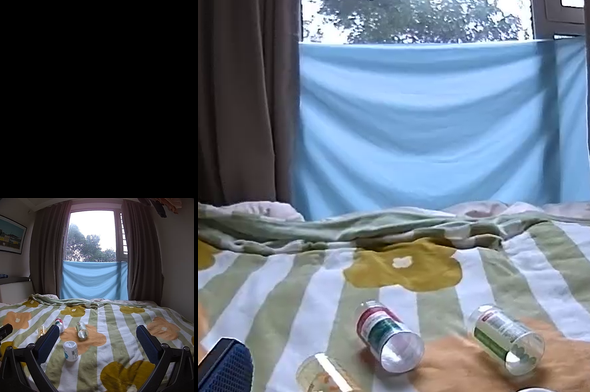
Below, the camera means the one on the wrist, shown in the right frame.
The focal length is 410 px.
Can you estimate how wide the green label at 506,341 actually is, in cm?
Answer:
In reality, the green label at 506,341 is 5.7 cm wide.
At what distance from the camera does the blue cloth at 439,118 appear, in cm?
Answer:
Measured from the camera, the blue cloth at 439,118 is 134.9 cm away.
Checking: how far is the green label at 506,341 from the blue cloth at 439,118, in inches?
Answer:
The green label at 506,341 and the blue cloth at 439,118 are 38.9 in apart.
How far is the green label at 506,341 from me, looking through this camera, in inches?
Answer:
In this image, the depth of the green label at 506,341 is roughly 20.4 in.
